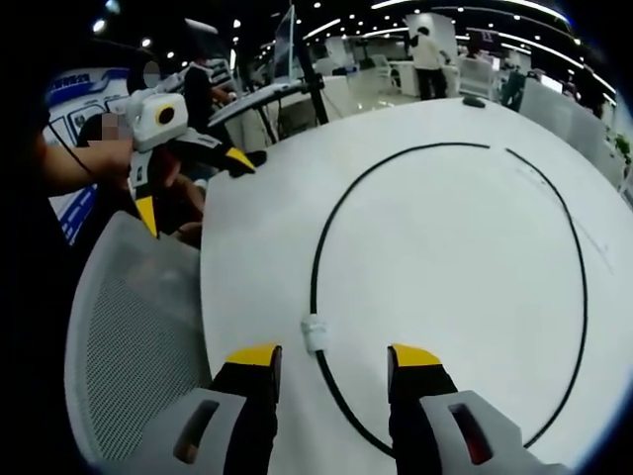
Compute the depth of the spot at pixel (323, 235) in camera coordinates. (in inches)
10.0 inches or so.
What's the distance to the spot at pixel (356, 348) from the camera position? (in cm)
It's about 16.7 centimeters away.
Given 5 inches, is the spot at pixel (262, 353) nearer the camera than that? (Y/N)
Y.
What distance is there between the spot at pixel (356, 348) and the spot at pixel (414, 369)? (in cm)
Best guess: 10.1 centimeters.
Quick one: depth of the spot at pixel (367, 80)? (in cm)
391.5 centimeters, roughly.
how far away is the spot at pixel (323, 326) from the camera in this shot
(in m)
Depth: 0.181 meters.
